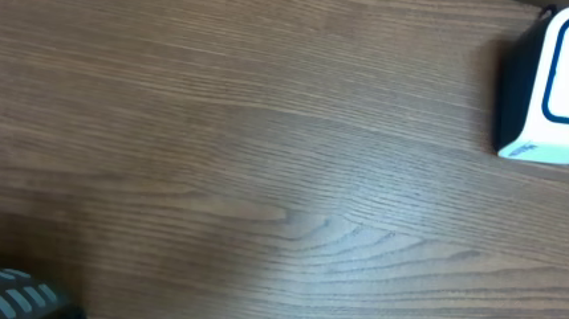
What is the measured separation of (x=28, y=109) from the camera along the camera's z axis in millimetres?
394

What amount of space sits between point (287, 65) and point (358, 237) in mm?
173

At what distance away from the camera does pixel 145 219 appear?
1.260ft

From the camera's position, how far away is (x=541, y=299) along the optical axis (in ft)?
0.270

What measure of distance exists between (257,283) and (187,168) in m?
0.120

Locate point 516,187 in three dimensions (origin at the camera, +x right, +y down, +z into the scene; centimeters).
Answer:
(22.5, 2.7, 40.1)

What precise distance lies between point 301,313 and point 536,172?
0.864 feet

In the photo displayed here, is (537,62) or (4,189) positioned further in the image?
(4,189)

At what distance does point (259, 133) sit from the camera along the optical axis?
0.398 m

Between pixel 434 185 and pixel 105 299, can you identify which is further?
pixel 434 185

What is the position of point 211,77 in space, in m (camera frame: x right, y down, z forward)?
(-0.066, -0.075, 0.404)

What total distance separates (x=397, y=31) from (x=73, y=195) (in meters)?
0.333

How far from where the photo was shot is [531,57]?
0.356 m

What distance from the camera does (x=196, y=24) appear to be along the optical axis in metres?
0.410

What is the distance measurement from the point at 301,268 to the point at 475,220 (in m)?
0.171

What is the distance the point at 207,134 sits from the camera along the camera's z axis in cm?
39.6

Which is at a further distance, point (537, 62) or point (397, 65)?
point (397, 65)

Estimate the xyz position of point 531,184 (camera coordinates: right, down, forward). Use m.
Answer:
(0.240, 0.024, 0.402)

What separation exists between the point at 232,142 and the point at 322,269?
141 mm

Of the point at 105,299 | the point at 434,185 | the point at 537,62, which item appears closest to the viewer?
the point at 537,62

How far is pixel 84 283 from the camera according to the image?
375mm

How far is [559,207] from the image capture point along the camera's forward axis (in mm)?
400

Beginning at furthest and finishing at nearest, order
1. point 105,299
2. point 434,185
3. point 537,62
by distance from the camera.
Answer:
1. point 434,185
2. point 105,299
3. point 537,62
